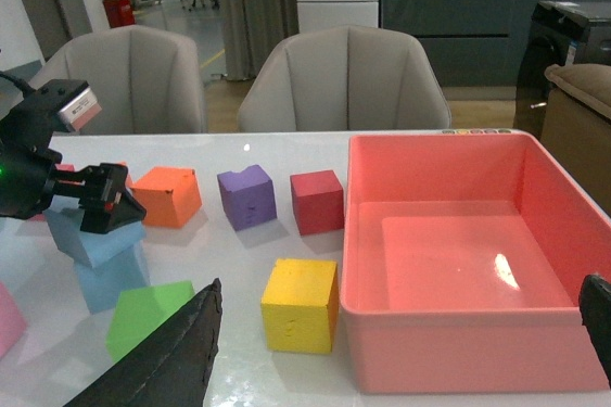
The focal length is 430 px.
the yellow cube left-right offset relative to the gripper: left by 5.1 cm
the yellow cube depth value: 38.0 cm
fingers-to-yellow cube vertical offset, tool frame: down by 19.9 cm
